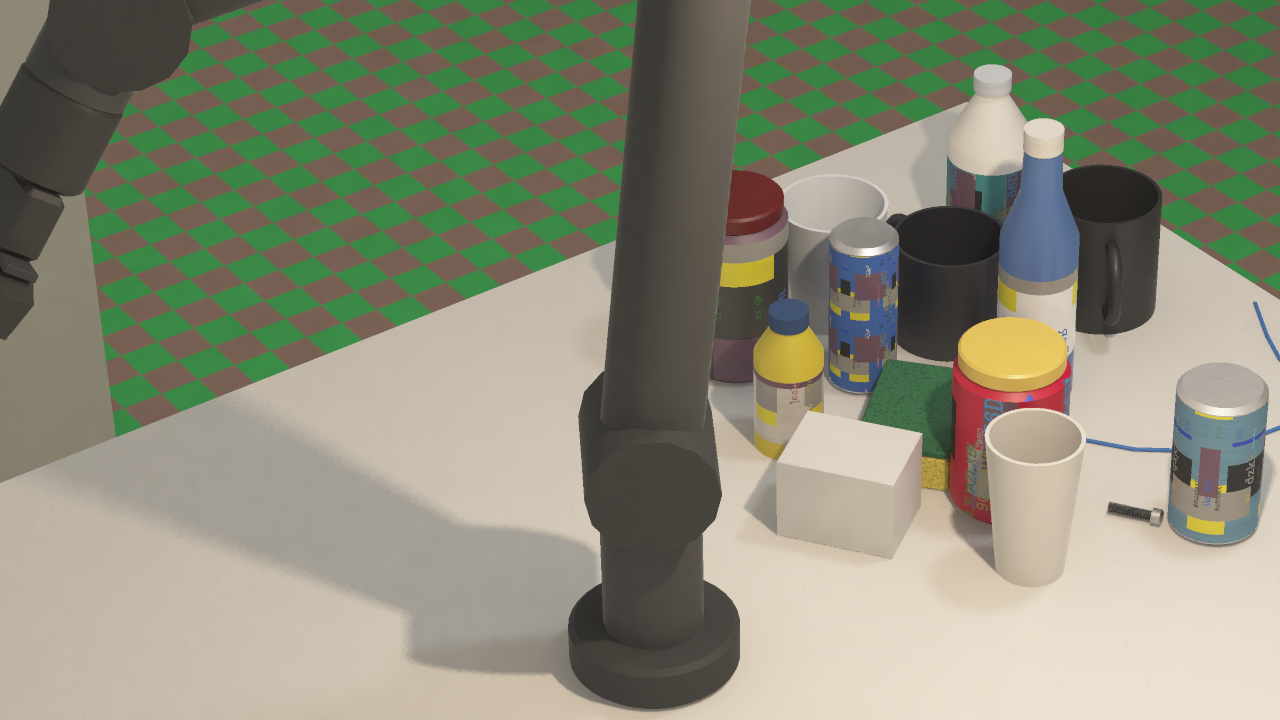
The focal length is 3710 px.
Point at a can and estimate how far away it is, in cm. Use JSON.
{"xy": [862, 302], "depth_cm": 282.3}
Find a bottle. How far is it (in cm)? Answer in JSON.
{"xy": [786, 376], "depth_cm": 276.2}
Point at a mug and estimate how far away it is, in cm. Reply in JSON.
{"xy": [1114, 246], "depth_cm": 287.6}
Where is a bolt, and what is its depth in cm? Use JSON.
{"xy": [1137, 512], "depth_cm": 272.7}
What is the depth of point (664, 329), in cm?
241.7
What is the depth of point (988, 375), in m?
2.659
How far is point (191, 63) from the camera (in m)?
4.703
